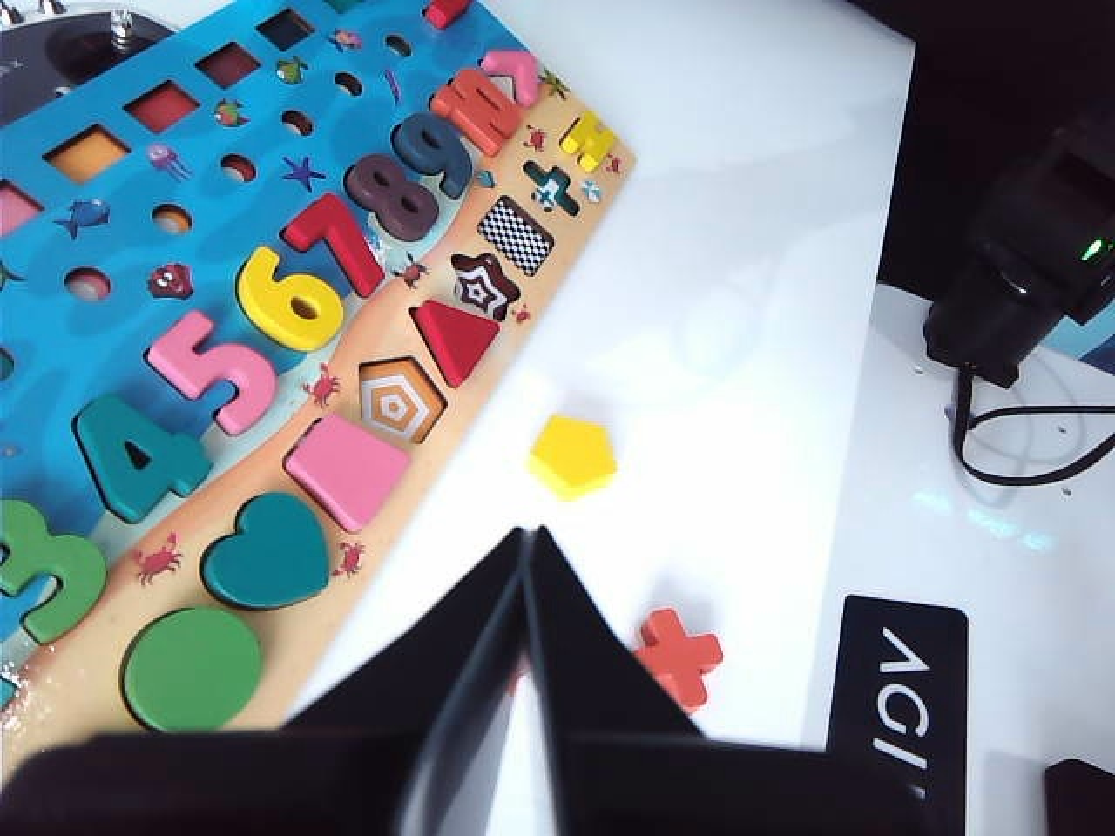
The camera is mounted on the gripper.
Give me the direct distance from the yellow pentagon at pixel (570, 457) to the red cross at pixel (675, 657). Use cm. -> That's roughly 9 cm.
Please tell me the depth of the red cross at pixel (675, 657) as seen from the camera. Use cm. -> About 28 cm.
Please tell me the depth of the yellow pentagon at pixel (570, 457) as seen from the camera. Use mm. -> Looks like 322 mm.
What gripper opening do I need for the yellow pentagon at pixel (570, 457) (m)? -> Just about 0.03 m.
